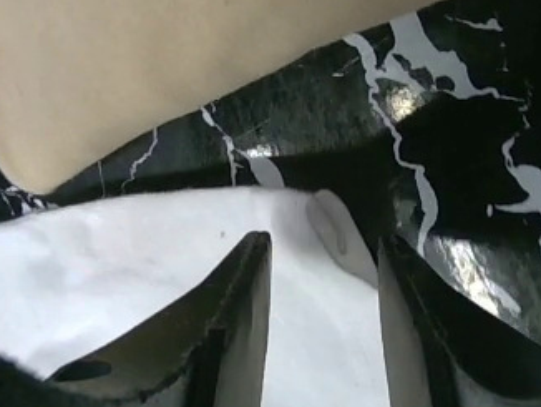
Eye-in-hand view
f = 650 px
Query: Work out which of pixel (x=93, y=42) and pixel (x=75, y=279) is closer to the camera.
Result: Pixel (x=93, y=42)
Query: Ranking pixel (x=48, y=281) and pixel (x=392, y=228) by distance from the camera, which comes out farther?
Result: Pixel (x=48, y=281)
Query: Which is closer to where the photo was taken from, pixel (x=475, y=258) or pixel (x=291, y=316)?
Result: Pixel (x=475, y=258)
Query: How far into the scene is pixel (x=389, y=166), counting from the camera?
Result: About 15.1 centimetres
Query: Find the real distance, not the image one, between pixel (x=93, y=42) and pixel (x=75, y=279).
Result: About 11.6 centimetres
